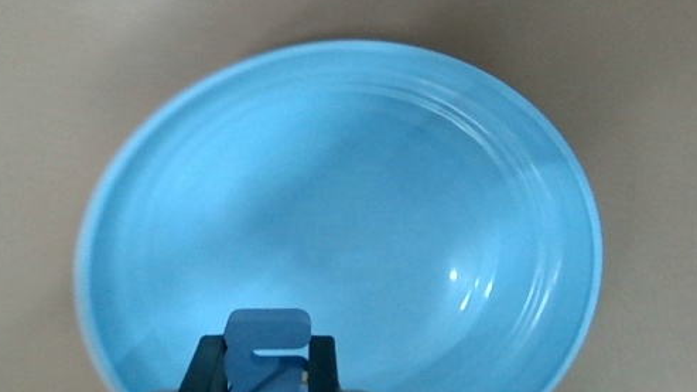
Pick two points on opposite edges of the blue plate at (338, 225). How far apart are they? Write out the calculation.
Physical span ~ 18.8 cm
Edge pixels: (87, 209), (603, 253)
Apparent span = sqrt((603 - 87)**2 + (253 - 209)**2) = 518 px
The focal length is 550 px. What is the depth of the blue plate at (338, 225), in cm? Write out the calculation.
Depth = focal length * physical span / apparent span = 550 * 18.8 / 518 = 20.0 cm
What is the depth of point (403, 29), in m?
0.198
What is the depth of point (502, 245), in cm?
21.8
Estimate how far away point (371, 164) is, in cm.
20.9
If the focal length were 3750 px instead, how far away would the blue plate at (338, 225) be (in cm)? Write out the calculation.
Depth = focal length * physical span / apparent span = 3750 * 18.8 / 518 = 136.1 cm
